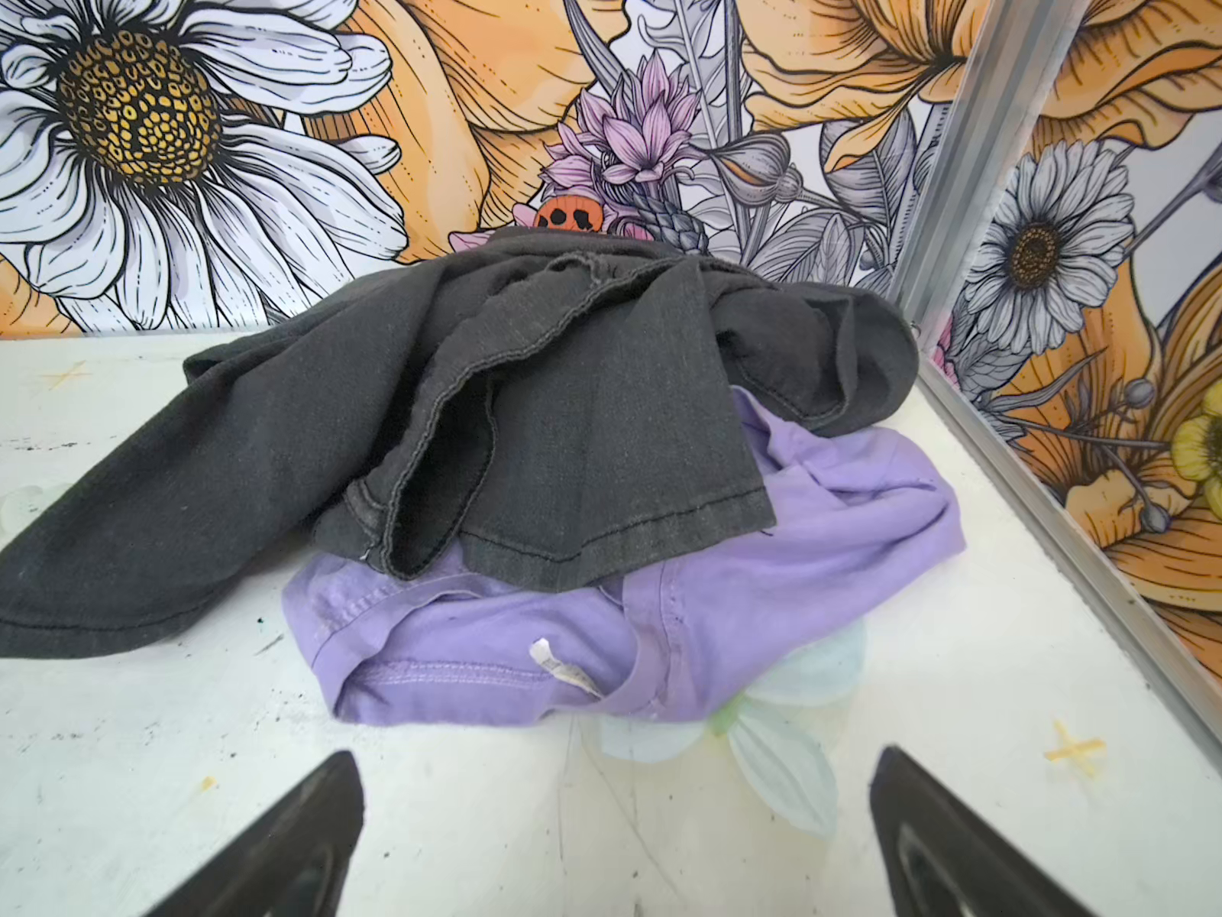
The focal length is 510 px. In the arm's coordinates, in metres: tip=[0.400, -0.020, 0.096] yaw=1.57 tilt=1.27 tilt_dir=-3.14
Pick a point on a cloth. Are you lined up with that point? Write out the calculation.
Cloth: pixel (672, 635)
Spot straight below the gripper: (615, 892)
Error right in the picture ≈ 0.022 m
Error up in the picture ≈ 0.071 m
Picture right, in the arm's axes = (cos(yaw), sin(yaw)) = (cos(1.57), sin(1.57)) = (0.001, 1.000)
Picture up, in the arm's axes = (-sin(yaw), cos(yaw)) = (-1.000, 0.001)
Move = error right · picture right + error up · picture up = 0.022 · (0.001, 1.000) + 0.071 · (-1.000, 0.001) = (-0.071, 0.022) m
Goal = tip + move = (0.400, -0.020) + (-0.071, 0.022) = (0.329, 0.002) m
Length of the move = √((-0.071)² + 0.022²) = 0.074 m
Lined up (within 0.02 m)? 0.074 ≥ 0.02, so no
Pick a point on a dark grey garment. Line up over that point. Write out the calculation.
Dark grey garment: pixel (515, 377)
Spot straight below the gripper: (615, 892)
Error right in the picture ≈ -0.043 m
Error up in the picture ≈ 0.170 m
Picture right, in the arm's axes = (cos(yaw), sin(yaw)) = (cos(1.57), sin(1.57)) = (0.001, 1.000)
Picture up, in the arm's axes = (-sin(yaw), cos(yaw)) = (-1.000, 0.001)
Move = error right · picture right + error up · picture up = -0.043 · (0.001, 1.000) + 0.170 · (-1.000, 0.001) = (-0.170, -0.043) m
Goal = tip + move = (0.400, -0.020) + (-0.170, -0.043) = (0.230, -0.063) m
Length of the move = √((-0.170)² + (-0.043)²) = 0.175 m
Lined up already (within 0.02 m)? 0.175 ≥ 0.02, so no
